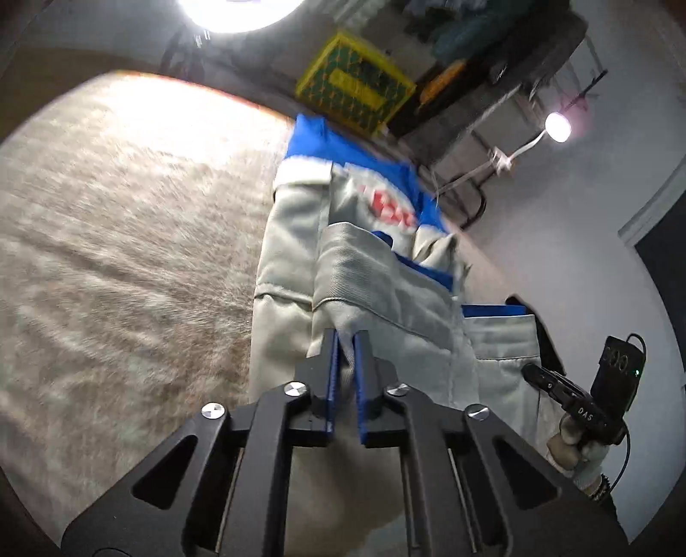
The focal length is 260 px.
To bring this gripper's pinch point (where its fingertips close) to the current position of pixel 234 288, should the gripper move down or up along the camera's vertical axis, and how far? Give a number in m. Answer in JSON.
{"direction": "up", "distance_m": 0.025}

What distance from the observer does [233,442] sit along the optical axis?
0.061 m

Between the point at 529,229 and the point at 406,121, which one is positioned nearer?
the point at 406,121

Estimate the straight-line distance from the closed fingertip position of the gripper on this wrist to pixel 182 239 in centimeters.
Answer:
11.2

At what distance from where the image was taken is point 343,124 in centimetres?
81.7

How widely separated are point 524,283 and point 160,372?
4.896 ft

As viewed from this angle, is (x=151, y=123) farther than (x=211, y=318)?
Yes

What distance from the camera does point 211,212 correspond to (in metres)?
0.163

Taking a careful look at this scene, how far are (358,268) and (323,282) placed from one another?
2.1 cm

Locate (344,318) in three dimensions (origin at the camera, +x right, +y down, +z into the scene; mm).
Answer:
(1, 23, 126)

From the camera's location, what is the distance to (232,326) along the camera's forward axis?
0.129 m

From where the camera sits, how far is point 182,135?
7.57 inches

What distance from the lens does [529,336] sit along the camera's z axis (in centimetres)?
22.0

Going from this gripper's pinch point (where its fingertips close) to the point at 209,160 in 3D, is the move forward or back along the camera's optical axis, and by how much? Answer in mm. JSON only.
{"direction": "forward", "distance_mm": 62}

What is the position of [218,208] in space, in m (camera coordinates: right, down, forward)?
(-0.088, -0.045, 0.169)

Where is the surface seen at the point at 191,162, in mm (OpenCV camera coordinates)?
(-126, -91, 180)

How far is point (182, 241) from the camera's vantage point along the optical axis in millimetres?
138

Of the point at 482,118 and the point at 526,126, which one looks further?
the point at 526,126

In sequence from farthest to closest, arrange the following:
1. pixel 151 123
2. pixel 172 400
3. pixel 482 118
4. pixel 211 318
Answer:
pixel 482 118 > pixel 151 123 > pixel 211 318 > pixel 172 400

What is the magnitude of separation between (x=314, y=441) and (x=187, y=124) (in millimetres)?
290

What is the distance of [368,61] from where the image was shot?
63.8cm

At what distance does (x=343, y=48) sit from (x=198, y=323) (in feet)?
2.846

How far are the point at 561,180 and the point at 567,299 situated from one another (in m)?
0.692

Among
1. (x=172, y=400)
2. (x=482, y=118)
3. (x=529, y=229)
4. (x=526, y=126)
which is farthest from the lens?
(x=529, y=229)

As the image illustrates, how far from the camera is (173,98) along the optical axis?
0.724 ft

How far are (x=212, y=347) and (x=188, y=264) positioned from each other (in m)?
0.051

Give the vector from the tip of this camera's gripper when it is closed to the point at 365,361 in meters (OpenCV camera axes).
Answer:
(0.009, -0.001, -0.036)
